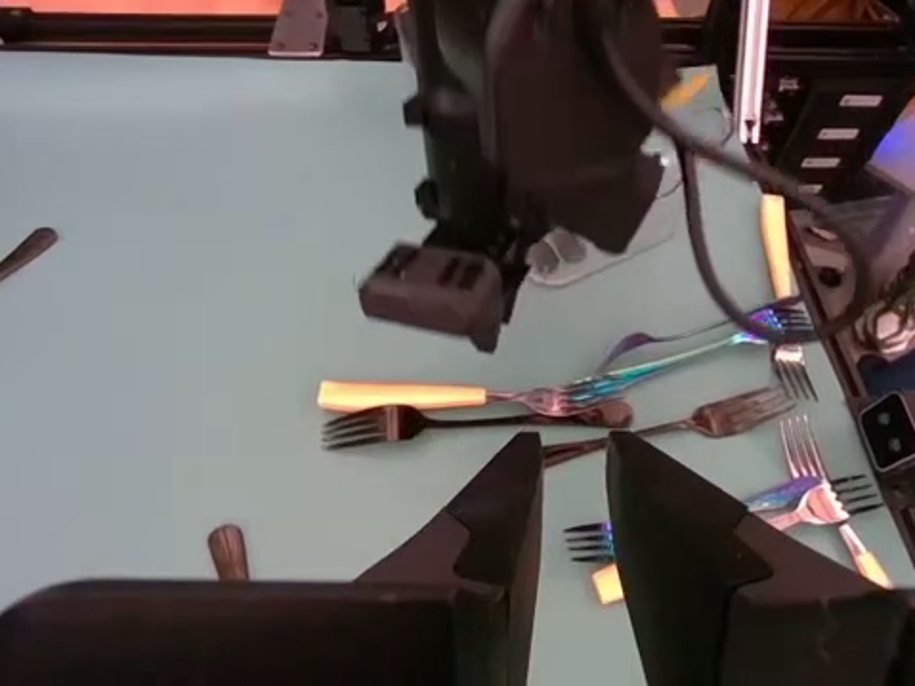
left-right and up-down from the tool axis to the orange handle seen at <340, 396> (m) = left 0.12 / down 0.11
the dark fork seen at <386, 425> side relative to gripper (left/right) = left
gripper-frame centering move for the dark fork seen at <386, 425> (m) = left 0.09 / down 0.13
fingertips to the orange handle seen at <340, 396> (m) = 0.32
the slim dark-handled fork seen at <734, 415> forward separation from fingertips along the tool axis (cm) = 28
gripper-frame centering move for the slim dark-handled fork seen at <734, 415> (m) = right 0.14 / down 0.13
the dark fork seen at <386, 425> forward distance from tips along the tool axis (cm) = 26
